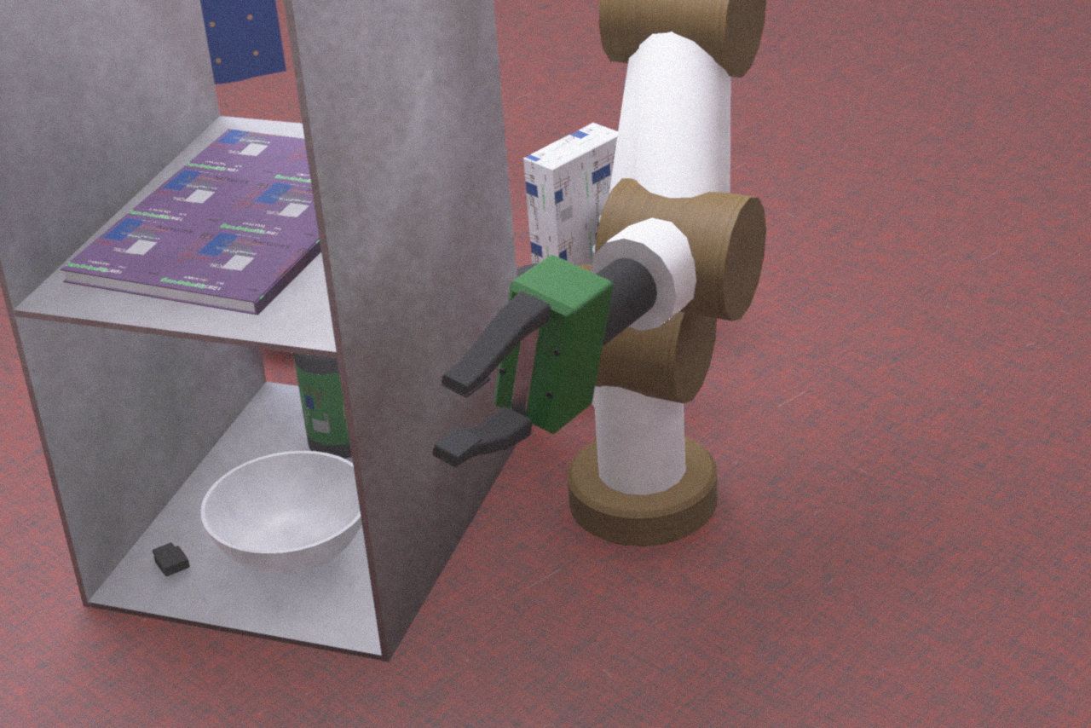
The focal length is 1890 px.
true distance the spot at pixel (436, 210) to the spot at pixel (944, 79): 0.99 m.
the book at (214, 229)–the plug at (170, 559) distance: 0.28 m.
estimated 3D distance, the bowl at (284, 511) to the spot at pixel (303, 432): 0.13 m.
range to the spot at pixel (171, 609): 1.46 m.
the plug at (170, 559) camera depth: 1.50 m.
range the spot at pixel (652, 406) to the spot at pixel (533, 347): 0.24 m.
